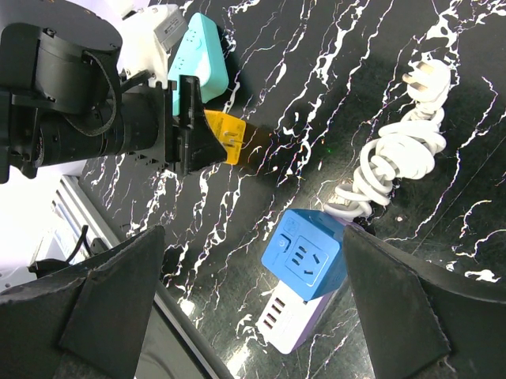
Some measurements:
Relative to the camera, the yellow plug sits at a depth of 395mm.
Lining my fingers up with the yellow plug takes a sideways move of 34mm to the left.
